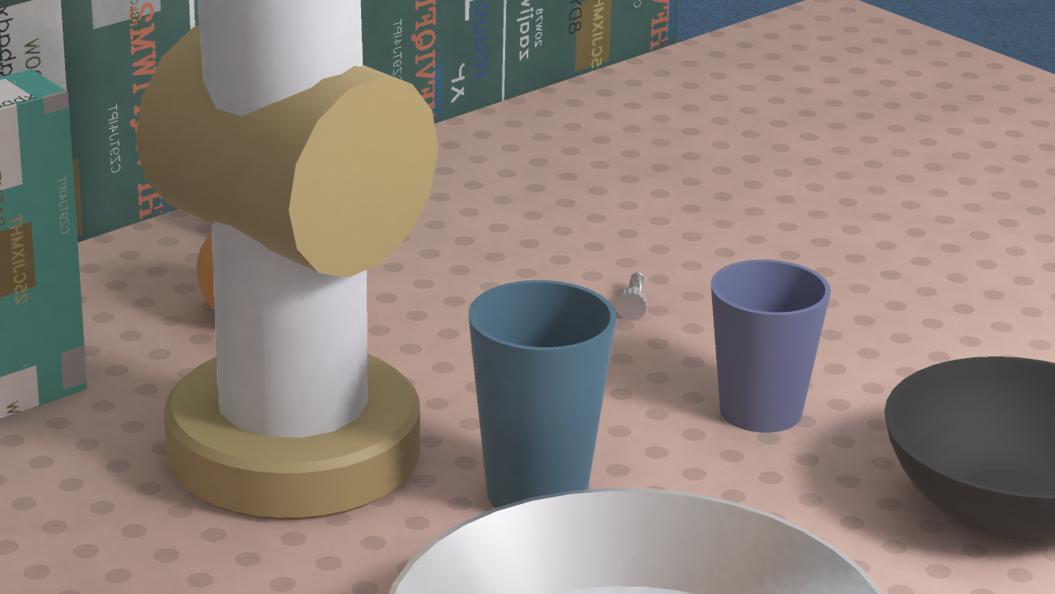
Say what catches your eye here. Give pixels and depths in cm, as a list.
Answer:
- cup (766, 340): 138.0 cm

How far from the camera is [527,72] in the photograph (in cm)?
209.3

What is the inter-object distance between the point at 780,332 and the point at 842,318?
6.68 inches

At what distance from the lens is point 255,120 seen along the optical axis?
1.243 metres

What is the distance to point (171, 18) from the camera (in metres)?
1.822

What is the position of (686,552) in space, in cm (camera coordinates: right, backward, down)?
(7.9, -126.9, 12.8)

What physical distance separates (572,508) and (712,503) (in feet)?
0.230

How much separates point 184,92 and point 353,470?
214 mm

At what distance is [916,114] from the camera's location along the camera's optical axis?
1.815 meters

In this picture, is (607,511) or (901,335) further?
(901,335)

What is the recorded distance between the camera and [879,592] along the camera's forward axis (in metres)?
1.199

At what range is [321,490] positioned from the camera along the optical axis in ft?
4.315

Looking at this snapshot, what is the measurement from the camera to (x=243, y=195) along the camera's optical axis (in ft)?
4.097

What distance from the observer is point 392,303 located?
154.1 centimetres

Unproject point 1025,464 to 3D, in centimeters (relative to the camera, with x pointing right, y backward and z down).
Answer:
(27.1, -138.3, 9.1)

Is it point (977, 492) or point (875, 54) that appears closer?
point (977, 492)

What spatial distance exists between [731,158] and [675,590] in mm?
532
